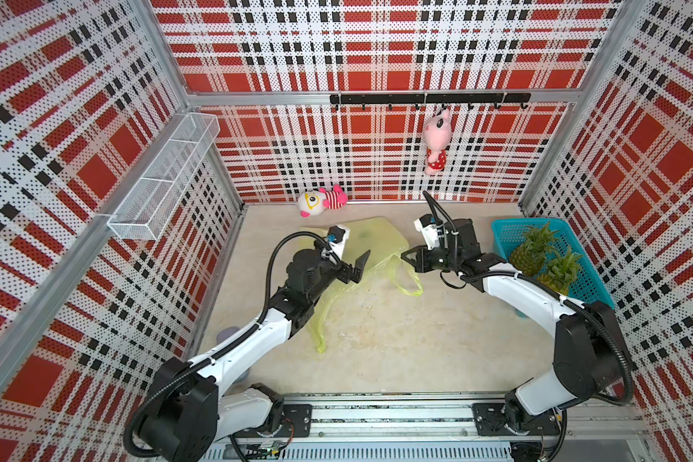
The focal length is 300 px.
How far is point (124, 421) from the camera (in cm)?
69.3
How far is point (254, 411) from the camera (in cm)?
59.8
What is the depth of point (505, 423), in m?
0.733
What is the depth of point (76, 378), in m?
0.581
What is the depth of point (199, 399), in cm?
40.1
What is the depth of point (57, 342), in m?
0.549
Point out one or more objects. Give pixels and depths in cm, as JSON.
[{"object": "white pink plush bird", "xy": [310, 203], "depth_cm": 114.1}, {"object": "white wire mesh shelf", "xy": [143, 211], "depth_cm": 70.2}, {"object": "black hook rail", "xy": [389, 99], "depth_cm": 90.1}, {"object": "pink hanging plush toy", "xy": [436, 131], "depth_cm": 91.8}]
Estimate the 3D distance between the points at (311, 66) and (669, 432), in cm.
126.0
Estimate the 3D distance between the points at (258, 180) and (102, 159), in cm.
56.4
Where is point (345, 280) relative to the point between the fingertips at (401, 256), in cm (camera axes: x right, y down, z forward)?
-14.9, 4.9, -12.3
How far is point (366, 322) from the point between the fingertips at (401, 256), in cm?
23.5
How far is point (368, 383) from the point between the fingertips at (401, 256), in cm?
35.6
